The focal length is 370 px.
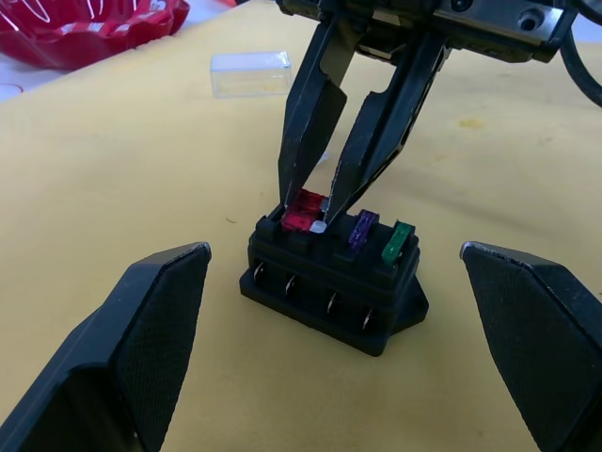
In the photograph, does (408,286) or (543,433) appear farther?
(408,286)

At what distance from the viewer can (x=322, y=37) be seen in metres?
0.144

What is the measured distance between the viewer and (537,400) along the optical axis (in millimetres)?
71

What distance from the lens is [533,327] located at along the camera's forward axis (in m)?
0.073

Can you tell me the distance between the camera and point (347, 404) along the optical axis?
123 mm

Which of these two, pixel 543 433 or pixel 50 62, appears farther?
pixel 50 62

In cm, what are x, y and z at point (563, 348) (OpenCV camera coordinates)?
(4.6, 2.2, 6.4)

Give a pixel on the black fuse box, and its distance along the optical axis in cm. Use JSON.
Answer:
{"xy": [329, 274], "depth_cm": 13.6}

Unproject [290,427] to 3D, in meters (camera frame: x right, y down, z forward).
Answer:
(-0.004, 0.065, 0.118)

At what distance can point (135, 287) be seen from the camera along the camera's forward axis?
0.070 meters

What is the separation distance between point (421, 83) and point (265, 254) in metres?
0.085

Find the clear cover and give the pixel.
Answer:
(250,73)

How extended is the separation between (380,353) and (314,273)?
0.125 ft

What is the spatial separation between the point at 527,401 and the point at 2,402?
0.158 metres

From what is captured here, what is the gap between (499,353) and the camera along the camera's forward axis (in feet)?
0.279

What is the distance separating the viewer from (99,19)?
18.93 inches

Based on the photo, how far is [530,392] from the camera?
73 millimetres

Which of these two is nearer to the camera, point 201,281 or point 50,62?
point 201,281

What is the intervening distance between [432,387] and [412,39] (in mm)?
121

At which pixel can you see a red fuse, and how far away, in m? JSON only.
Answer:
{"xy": [301, 208], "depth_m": 0.153}
